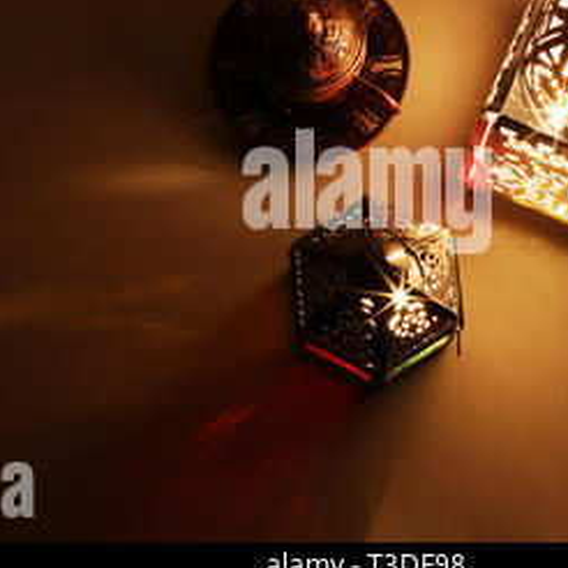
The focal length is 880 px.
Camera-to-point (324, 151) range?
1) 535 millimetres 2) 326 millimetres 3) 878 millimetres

1

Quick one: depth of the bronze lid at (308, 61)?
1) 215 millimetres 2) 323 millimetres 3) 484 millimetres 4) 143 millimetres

3

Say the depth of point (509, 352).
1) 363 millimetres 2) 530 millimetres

2

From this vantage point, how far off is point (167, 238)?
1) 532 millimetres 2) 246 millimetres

1

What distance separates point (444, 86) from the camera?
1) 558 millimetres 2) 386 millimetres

1

